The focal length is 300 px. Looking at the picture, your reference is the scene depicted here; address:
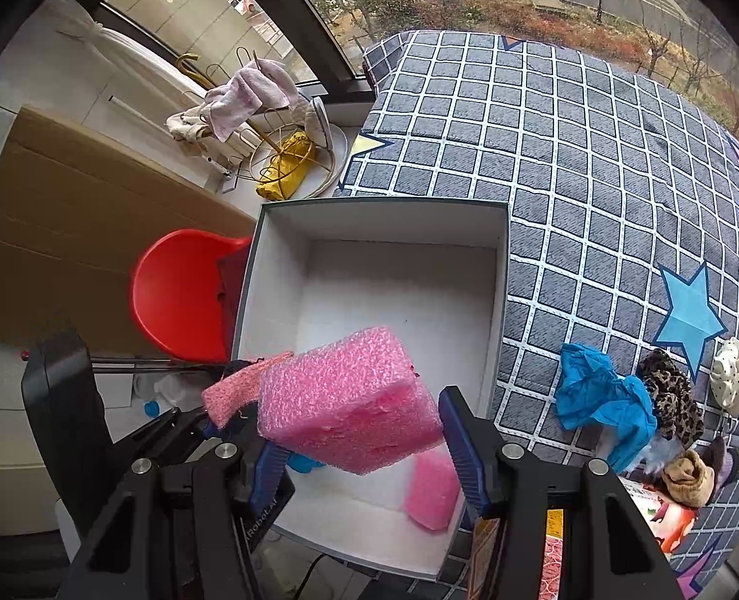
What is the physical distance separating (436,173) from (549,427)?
0.916 feet

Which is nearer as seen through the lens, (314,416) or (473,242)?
(314,416)

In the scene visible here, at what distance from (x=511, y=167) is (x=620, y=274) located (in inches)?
6.20

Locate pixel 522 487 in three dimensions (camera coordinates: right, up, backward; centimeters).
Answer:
(3.6, -4.4, -5.5)

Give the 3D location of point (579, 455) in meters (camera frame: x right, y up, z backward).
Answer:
(0.201, -0.145, -0.208)

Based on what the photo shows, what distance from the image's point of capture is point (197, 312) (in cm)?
62.0

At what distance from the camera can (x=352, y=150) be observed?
339 mm

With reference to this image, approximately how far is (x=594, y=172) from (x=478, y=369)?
251 millimetres

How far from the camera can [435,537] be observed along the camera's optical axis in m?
0.205

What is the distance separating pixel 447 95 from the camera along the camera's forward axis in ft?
1.013

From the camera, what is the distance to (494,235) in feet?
0.771

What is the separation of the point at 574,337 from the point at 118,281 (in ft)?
3.111

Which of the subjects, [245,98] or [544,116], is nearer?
[544,116]

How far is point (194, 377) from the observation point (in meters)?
0.948

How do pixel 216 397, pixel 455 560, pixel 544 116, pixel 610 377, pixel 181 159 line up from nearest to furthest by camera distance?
1. pixel 216 397
2. pixel 610 377
3. pixel 455 560
4. pixel 544 116
5. pixel 181 159

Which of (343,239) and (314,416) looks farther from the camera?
(343,239)

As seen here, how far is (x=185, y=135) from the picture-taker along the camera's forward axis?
58.1 centimetres

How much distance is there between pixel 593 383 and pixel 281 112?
1199 millimetres

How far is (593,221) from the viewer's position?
0.236m

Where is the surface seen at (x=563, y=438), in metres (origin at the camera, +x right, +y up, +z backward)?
(0.181, -0.127, -0.218)

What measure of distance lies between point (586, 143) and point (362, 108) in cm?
85.7

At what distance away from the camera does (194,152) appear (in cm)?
63.4

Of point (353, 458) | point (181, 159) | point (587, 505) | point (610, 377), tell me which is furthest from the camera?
point (181, 159)
